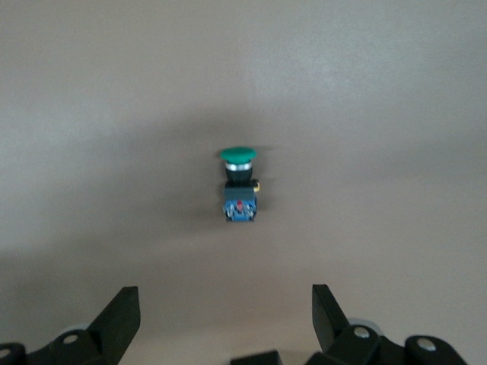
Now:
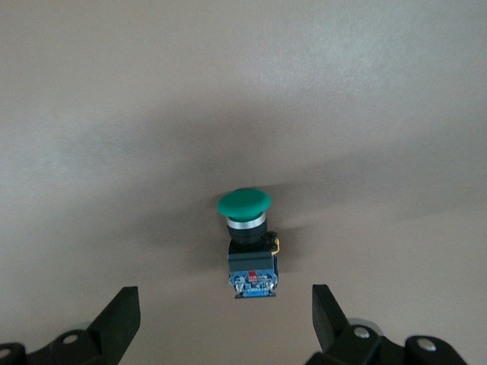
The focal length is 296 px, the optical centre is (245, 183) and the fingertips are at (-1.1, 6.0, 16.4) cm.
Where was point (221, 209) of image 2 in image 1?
[222, 154]
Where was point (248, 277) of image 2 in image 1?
[236, 205]
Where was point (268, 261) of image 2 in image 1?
[251, 194]
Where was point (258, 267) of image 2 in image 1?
[244, 198]
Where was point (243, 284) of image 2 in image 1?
[232, 210]
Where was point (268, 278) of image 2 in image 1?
[249, 207]
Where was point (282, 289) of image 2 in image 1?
[258, 222]
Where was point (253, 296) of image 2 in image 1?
[238, 220]
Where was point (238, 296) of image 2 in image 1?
[228, 220]
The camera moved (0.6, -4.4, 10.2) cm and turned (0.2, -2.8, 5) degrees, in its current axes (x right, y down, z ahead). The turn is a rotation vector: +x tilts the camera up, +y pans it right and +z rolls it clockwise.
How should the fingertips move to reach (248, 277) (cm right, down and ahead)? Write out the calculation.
Match in image 1: (236, 205)
Lens distortion: small
Corrected for the turn = (236, 205) rotated by (-0.2, 2.8, -5) degrees = (252, 206)
Parallax in y = 206 - 277 = -71 px
Pixels from centre = 206 - 183 = 23 px
Depth = (focal length * move down - pixels from centre * move ahead) / parallax = (296 * (-4.4) - 23 * 10.2) / (-71) = (-1302.4 - 234.6) / (-71) = -1537 / (-71) = 21.6 cm
Right of the camera = (x - centre x) * depth / focal length = (248 - 245) * 21.6 / 296 = 0.2 cm
Down from the camera = (y - centre y) * depth / focal length = (277 - 183) * 21.6 / 296 = 6.9 cm
Offset = (right, down, depth) - fingertips = (0.2, 6.9, 21.6) - (-1.1, 6.0, 16.4) = (1.3, 0.9, 5.2) cm
Would the fingertips close on that exact spot? no
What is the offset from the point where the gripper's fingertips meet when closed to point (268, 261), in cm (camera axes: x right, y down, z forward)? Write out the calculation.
Match in image 1: (251, 194)
Lens distortion: small
Corrected for the turn = (251, 194) rotated by (-0.2, 2.8, -5) degrees = (266, 194)
Parallax in y = 194 - 261 = -67 px
Pixels from centre = 194 - 183 = 11 px
Depth = (focal length * move down - pixels from centre * move ahead) / parallax = (296 * (-4.4) - 11 * 10.2) / (-67) = (-1302.4 - 112.2) / (-67) = -1414.6 / (-67) = 21.1 cm
Right of the camera = (x - centre x) * depth / focal length = (268 - 245) * 21.1 / 296 = 1.6 cm
Down from the camera = (y - centre y) * depth / focal length = (261 - 183) * 21.1 / 296 = 5.6 cm
Offset = (right, down, depth) - fingertips = (1.6, 5.6, 21.1) - (-1.1, 6.0, 16.4) = (2.7, -0.4, 4.7) cm
Would the fingertips close on that exact spot? no
